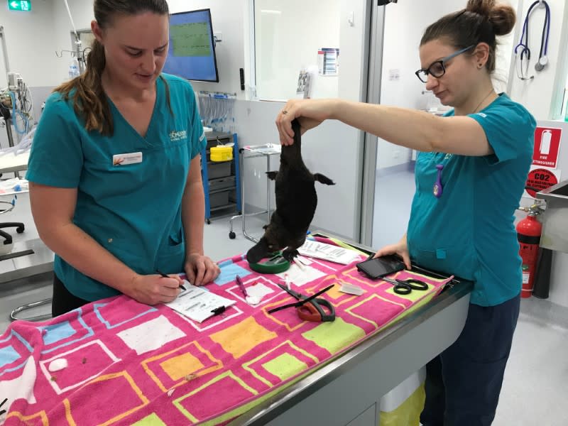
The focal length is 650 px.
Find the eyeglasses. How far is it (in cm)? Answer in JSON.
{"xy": [438, 67], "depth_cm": 142.3}
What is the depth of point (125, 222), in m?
1.46
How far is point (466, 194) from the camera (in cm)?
145.2
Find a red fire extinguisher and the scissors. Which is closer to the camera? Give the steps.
Red fire extinguisher: at (529, 249), depth ~ 277.7 cm
Scissors: at (309, 306), depth ~ 142.4 cm
Compare the depths: 142.4 < 277.7
Closer to the camera: scissors
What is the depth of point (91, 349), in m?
1.31
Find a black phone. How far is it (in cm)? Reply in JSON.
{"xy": [380, 266], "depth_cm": 162.4}
